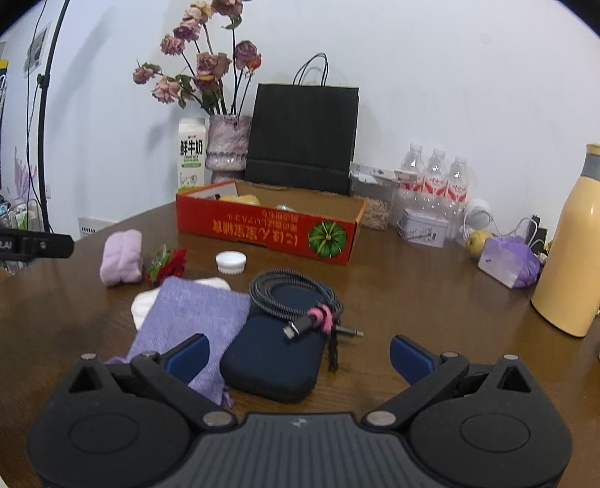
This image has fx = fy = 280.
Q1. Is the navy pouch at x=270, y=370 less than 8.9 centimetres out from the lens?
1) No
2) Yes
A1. 1

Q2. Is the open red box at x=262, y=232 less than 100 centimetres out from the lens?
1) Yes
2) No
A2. 1

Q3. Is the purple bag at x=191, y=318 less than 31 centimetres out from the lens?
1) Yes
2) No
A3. 1

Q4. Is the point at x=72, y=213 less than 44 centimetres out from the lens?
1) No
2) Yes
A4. 1

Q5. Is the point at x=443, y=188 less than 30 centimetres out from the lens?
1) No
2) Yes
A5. 1

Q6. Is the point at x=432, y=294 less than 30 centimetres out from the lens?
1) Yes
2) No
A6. 2

